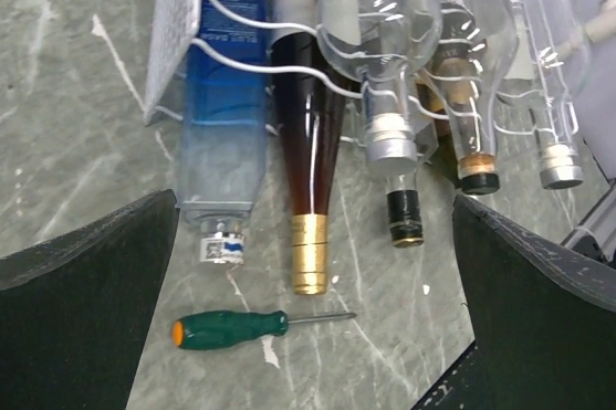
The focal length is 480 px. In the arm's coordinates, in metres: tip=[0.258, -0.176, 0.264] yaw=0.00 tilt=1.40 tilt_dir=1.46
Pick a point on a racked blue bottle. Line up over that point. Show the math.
Racked blue bottle: at (221, 153)
Spot straight below the gripper: (145, 309)
Error right in the image ~ 0.021 m
Error up in the image ~ 0.102 m
Image right, in the arm's axes = (cos(yaw), sin(yaw)) = (cos(0.00), sin(0.00)) = (1.000, 0.000)
Image up, in the arm's axes = (-sin(yaw), cos(yaw)) = (0.000, 1.000)
Move = error right * image right + error up * image up = 0.021 * (1.000, 0.000) + 0.102 * (0.000, 1.000) = (0.021, 0.102) m
Target = tip + move = (0.258, -0.176) + (0.021, 0.102) = (0.279, -0.074) m
Distance to move = sqrt(0.021**2 + 0.102**2) = 0.104 m
Lined up before moving (within 0.02 m)? 0.104 >= 0.02, so no
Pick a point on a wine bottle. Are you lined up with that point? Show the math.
Wine bottle: at (309, 105)
Spot straight below the gripper: (145, 309)
Error right in the image ~ 0.093 m
Error up in the image ~ 0.170 m
Image right, in the arm's axes = (cos(yaw), sin(yaw)) = (cos(0.00), sin(0.00)) = (1.000, 0.000)
Image up, in the arm's axes = (-sin(yaw), cos(yaw)) = (0.000, 1.000)
Move = error right * image right + error up * image up = 0.093 * (1.000, 0.000) + 0.170 * (0.000, 1.000) = (0.093, 0.170) m
Target = tip + move = (0.258, -0.176) + (0.093, 0.170) = (0.351, -0.006) m
Distance to move = sqrt(0.093**2 + 0.170**2) = 0.194 m
Lined up (within 0.02 m)? 0.194 >= 0.02, so no
